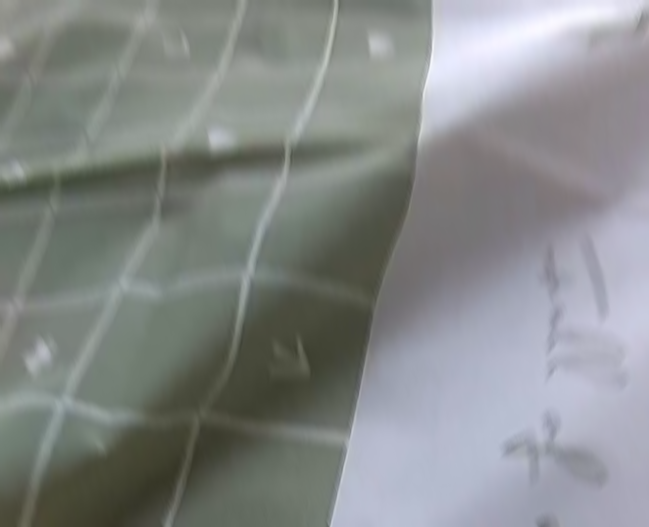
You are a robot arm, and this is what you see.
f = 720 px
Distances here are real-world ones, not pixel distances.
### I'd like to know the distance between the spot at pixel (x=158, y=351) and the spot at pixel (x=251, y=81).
about 15.5 cm

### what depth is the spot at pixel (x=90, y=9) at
about 38.9 cm

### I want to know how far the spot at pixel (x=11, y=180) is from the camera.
about 30.5 cm

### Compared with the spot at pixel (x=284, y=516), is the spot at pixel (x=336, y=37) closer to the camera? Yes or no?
no

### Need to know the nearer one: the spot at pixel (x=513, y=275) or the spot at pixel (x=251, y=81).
the spot at pixel (x=513, y=275)

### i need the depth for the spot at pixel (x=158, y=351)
about 22.0 cm

